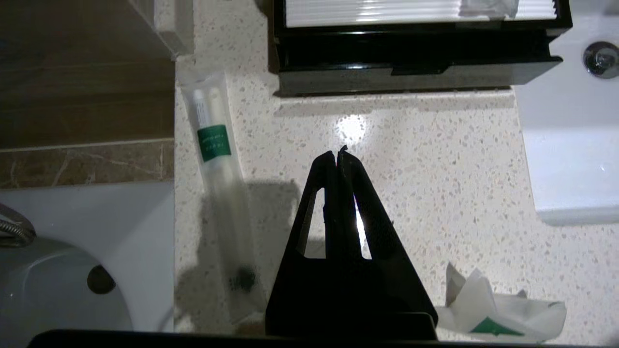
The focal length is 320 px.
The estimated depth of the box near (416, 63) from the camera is 23.5 centimeters.
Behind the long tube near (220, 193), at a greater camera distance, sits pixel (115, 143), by 29.0 centimeters.
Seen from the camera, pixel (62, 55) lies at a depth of 27.5 centimeters.
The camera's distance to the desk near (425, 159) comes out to 27.7 centimeters.
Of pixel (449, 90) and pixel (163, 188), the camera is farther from pixel (163, 188).
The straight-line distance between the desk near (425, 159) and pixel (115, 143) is 52.3 centimeters.
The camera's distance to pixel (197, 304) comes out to 25.7 centimeters.
